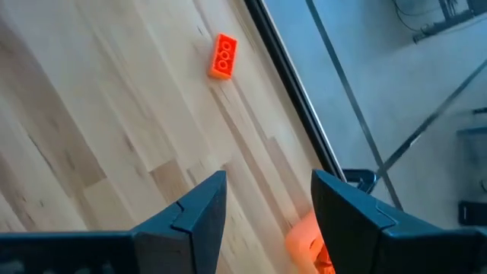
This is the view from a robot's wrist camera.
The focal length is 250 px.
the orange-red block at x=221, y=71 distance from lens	38.5 cm
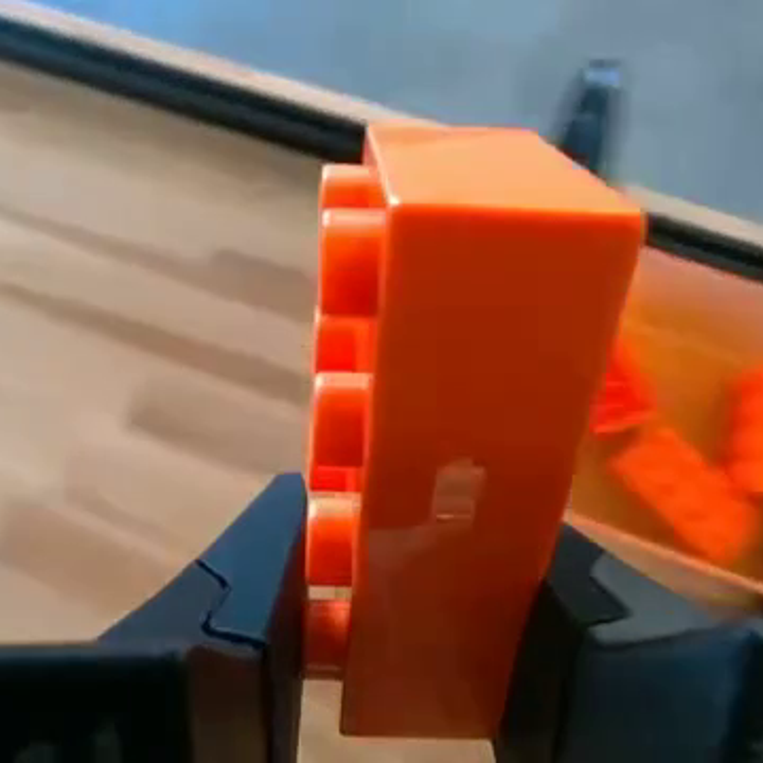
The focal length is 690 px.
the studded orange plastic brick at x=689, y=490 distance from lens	32.8 cm
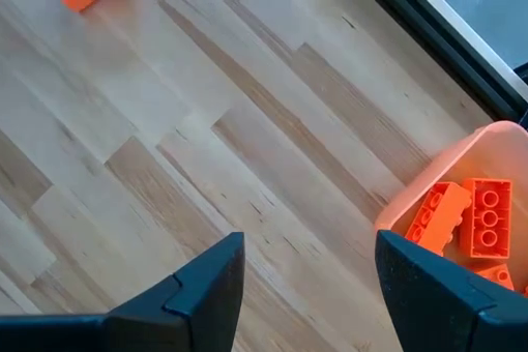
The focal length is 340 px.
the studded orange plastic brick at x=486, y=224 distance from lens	27.7 cm
